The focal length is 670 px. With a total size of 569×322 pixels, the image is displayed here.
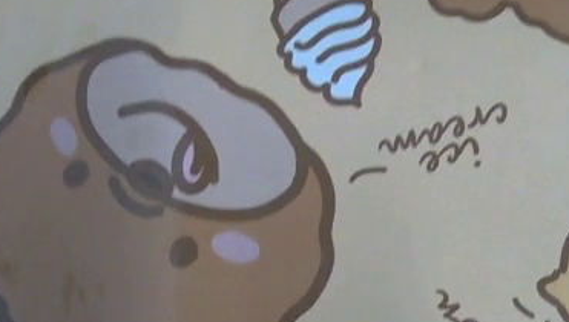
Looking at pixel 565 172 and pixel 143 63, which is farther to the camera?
pixel 143 63

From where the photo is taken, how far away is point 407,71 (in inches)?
5.03

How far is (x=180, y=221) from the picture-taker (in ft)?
0.430

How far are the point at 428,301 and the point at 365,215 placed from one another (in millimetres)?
19

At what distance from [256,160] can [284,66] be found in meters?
0.019

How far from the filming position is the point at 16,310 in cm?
13.4

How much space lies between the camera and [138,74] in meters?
0.140

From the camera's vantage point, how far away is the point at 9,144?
0.143 meters

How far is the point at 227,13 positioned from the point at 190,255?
0.162 feet

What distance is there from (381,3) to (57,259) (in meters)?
0.081

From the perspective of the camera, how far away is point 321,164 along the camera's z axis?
0.418ft

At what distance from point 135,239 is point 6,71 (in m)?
0.047

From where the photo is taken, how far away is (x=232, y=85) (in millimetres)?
135

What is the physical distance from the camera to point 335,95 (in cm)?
13.0

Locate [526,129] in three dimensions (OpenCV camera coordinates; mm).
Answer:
(44, -6, 120)

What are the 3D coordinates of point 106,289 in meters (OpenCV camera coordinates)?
(-0.034, 0.025, 0.131)

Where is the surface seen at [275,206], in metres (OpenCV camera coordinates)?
(-0.002, 0.009, 0.127)

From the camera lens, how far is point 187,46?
0.139 metres

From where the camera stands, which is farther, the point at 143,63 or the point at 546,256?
the point at 143,63

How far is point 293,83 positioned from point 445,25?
0.102 ft
